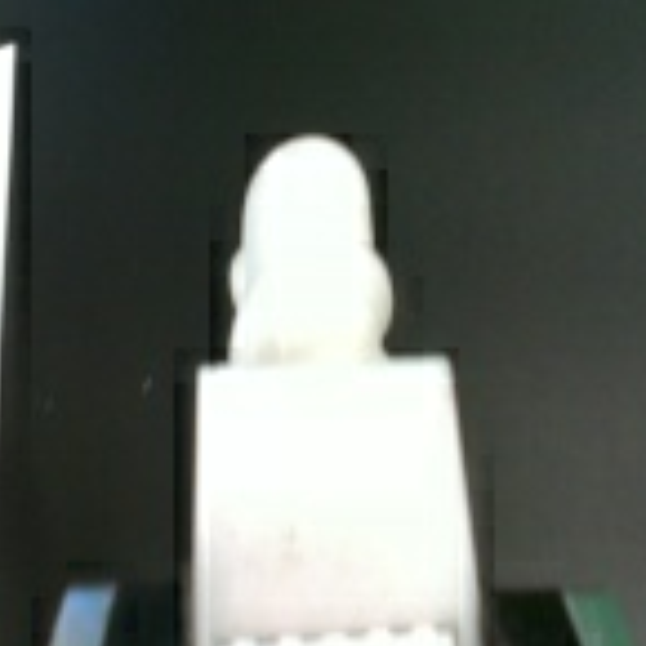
Question: Determine whether point [452, 349] is positioned at a distance of less than 90 millimetres from the camera.
Answer: nope

Question: What's the depth to point [265, 6]? Reply in plain English.
Answer: Roughly 252 millimetres from the viewpoint.

Question: What depth would a depth sensor at the camera report for point [82, 77]? Reply in plain English.
Answer: Around 231 millimetres.

Question: Compared with point [73, 184], is point [11, 487] closer to the camera?
Answer: yep

Question: Please determine how far apart point [452, 349] and point [11, 487] are. Reply in plain English.
Answer: I'd say 123 millimetres.

Question: From where the camera sits, does point [171, 265] lie nearer than point [247, 11]?
Answer: yep

Question: How far from point [73, 184] is point [171, 265]? Reply in plain English.
Answer: It comes to 36 millimetres.

